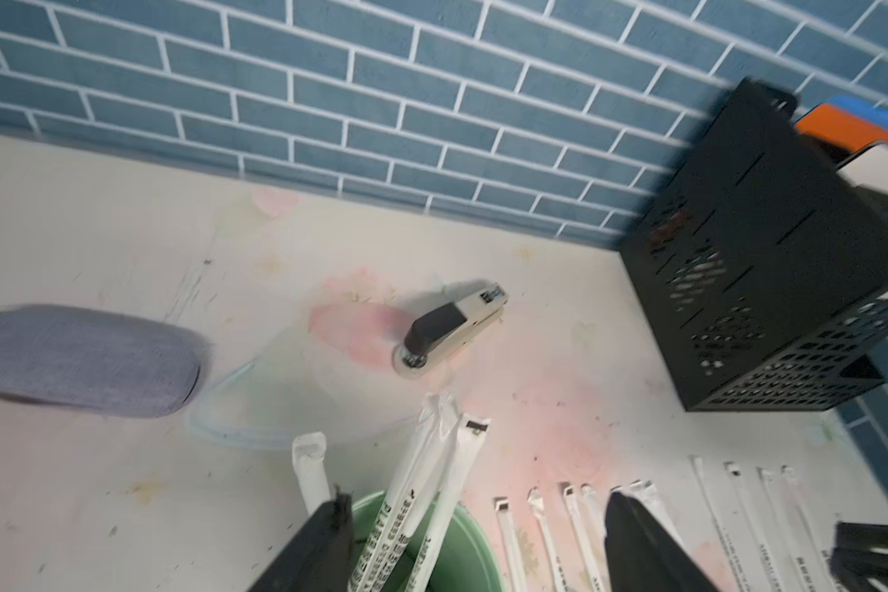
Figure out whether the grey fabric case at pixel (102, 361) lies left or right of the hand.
left

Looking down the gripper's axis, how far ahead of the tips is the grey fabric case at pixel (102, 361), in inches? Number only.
7.5

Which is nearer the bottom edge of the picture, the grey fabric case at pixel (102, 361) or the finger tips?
the finger tips

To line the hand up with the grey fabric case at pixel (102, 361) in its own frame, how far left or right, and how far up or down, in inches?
left: 11.2 / down: 4.5

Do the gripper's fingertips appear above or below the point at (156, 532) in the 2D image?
above

